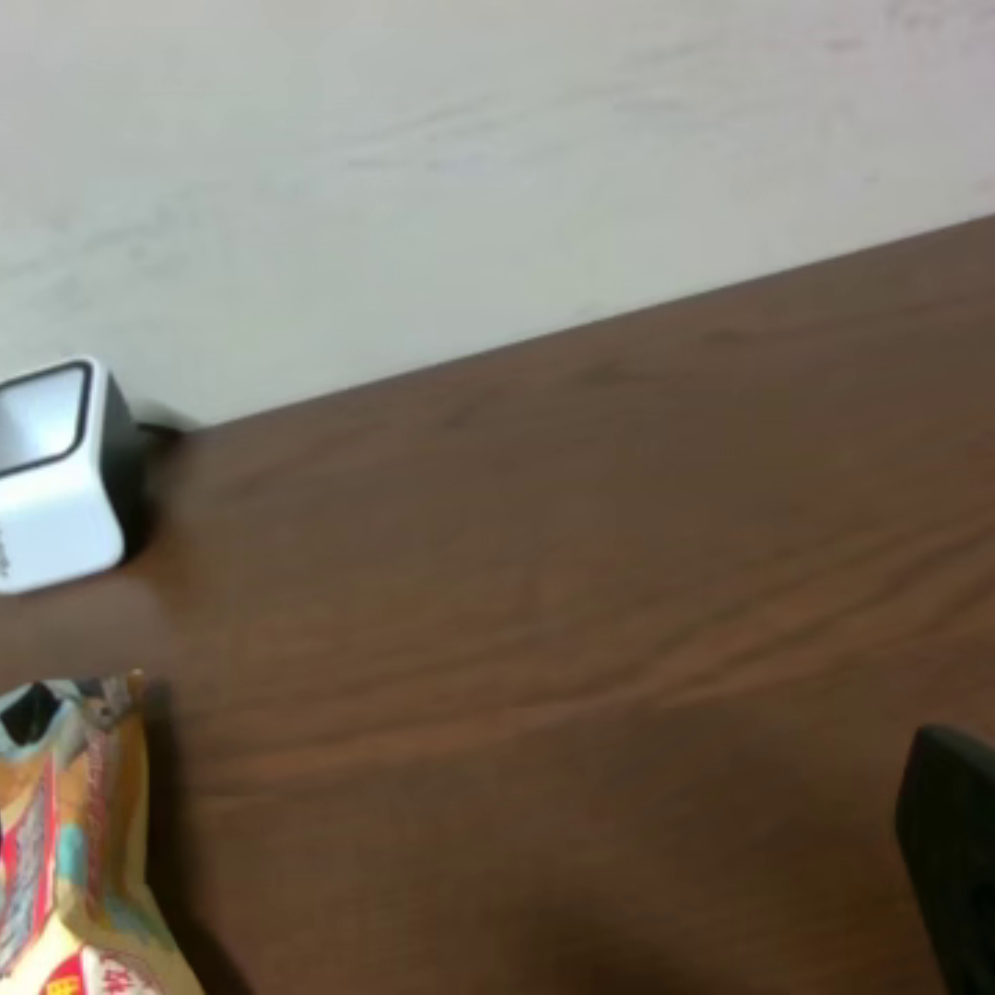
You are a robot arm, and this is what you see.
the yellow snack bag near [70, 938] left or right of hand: left
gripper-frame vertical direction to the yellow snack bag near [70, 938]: down
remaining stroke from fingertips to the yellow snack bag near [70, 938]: 9.4 centimeters
